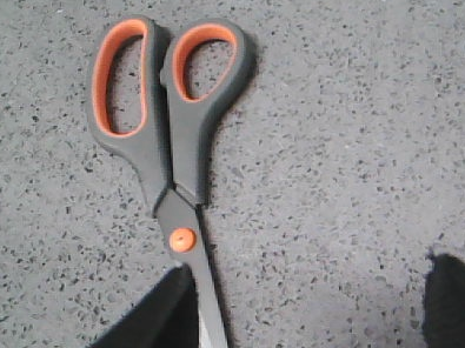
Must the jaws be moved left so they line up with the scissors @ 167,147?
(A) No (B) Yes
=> B
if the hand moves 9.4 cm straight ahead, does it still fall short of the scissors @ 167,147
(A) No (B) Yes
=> B
